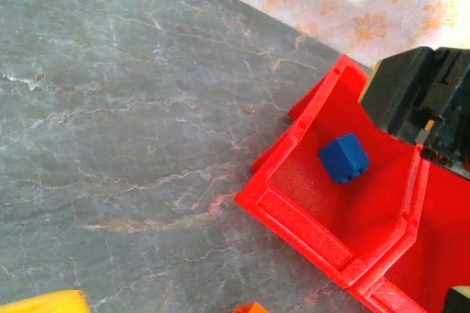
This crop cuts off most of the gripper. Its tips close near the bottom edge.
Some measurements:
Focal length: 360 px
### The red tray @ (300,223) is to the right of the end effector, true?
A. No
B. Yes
B

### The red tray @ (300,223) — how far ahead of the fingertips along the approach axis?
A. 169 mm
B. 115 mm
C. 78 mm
A

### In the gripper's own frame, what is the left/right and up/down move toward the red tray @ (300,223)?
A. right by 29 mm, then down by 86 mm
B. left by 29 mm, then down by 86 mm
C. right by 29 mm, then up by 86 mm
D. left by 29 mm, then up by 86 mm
A

